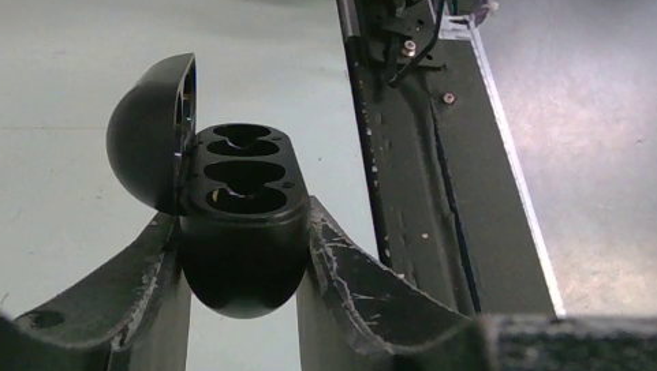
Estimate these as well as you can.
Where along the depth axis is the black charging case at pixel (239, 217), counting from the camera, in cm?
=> 9.9 cm.
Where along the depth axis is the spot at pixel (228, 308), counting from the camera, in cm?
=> 8.0 cm.
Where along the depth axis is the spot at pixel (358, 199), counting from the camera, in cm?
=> 44.0 cm.
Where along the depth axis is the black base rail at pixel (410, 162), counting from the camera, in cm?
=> 46.5 cm.
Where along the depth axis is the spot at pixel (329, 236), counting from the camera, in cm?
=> 10.9 cm.
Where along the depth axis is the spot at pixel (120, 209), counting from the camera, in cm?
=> 38.0 cm.
